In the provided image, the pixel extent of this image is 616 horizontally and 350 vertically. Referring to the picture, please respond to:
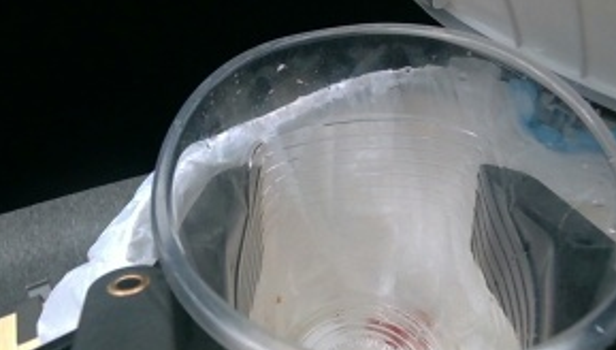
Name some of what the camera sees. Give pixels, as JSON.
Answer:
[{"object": "clear plastic cup", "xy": [399, 231]}]

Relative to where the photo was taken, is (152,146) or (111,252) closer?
(111,252)

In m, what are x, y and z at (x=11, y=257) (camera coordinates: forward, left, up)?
(1.305, 0.813, -0.226)

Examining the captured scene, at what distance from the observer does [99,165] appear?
136.6 cm

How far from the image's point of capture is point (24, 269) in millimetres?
1271

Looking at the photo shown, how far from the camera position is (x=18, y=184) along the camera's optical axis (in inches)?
52.55

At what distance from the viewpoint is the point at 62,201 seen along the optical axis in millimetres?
1455

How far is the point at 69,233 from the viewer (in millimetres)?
1356

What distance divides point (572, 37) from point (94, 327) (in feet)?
0.617

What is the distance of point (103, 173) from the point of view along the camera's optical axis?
4.561ft

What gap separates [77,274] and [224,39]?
3.634 ft

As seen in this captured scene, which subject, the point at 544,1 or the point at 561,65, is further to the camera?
the point at 561,65

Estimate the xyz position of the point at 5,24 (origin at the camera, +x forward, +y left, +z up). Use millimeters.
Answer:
(1032, 662, 330)

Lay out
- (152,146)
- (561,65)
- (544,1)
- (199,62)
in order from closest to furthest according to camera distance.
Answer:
(544,1)
(561,65)
(199,62)
(152,146)

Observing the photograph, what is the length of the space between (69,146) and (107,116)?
143mm

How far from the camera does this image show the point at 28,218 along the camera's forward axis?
140.9cm

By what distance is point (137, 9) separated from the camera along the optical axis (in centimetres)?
109.2

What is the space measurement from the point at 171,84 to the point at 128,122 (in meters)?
0.169
